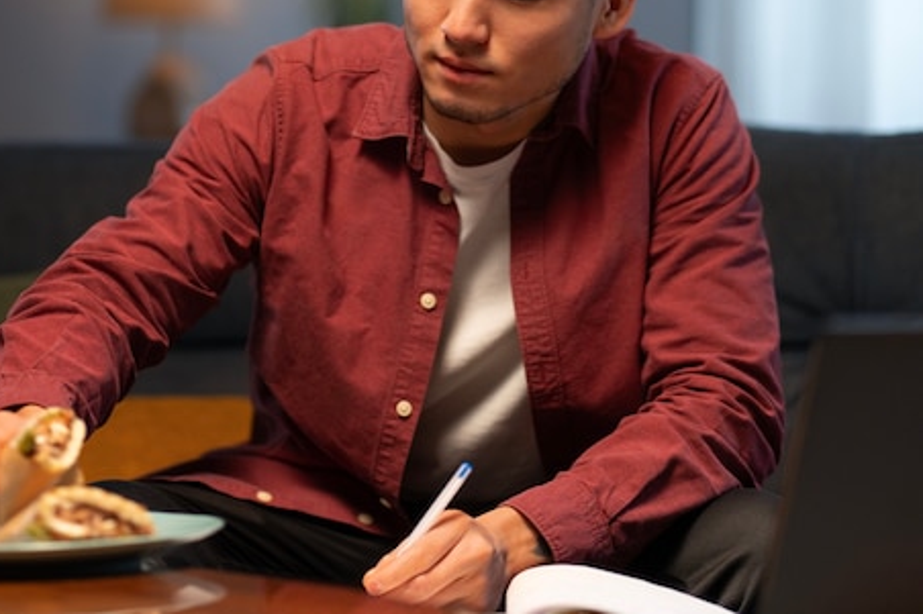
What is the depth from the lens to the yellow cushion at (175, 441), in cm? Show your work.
Edges: (86, 444), (249, 433)
Real size across the line of sight ≈ 14.3 cm
Size in pixels = sqrt((249 - 86)^2 + (444 - 433)^2) = 163 px
Focal length ≈ 2870 px
Depth = focal length * real size / size in pixels = 2870 * 14.3 / 163 = 251.8 cm
